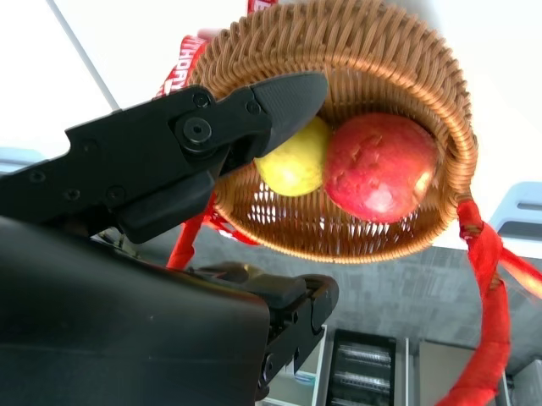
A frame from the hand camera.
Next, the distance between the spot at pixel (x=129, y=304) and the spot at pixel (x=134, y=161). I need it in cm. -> 3.3
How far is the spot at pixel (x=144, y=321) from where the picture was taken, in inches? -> 2.5
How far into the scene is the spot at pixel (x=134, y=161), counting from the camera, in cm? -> 7.7
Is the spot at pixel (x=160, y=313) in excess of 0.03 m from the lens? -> yes
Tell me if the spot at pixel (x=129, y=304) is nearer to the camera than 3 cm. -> no
